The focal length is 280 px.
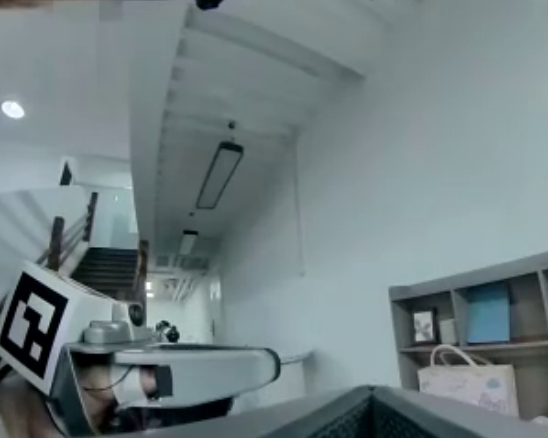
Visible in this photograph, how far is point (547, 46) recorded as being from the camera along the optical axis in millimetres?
614

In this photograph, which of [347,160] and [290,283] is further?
[290,283]

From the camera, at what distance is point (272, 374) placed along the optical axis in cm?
17.7

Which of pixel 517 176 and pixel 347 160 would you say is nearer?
pixel 517 176

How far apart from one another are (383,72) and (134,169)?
7.750 feet

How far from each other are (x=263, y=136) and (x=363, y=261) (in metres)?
1.69

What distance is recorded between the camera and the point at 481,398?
58.7 centimetres

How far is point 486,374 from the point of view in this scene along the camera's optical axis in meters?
0.59

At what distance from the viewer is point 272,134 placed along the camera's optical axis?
262.7 cm

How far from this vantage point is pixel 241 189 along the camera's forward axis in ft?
11.64

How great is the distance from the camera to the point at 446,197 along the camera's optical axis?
973mm

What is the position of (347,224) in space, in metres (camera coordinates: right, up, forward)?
(0.428, -0.028, 1.614)

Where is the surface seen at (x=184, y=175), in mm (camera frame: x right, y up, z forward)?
(-1005, 489, 3252)

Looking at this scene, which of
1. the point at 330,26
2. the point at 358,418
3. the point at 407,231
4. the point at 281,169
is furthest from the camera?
the point at 281,169

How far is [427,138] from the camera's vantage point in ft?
3.65

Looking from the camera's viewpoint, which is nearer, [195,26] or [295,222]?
[195,26]

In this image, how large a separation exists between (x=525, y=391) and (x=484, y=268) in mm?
463

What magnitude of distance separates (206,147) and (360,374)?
2410mm

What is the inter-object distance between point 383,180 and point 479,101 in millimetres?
610

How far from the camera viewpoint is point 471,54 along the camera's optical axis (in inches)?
36.76

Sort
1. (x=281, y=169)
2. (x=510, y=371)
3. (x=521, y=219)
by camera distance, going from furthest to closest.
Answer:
(x=281, y=169), (x=521, y=219), (x=510, y=371)

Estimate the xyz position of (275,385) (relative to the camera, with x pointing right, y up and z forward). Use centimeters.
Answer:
(-4.2, -94.6, 146.0)

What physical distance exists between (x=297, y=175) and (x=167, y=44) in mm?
1327
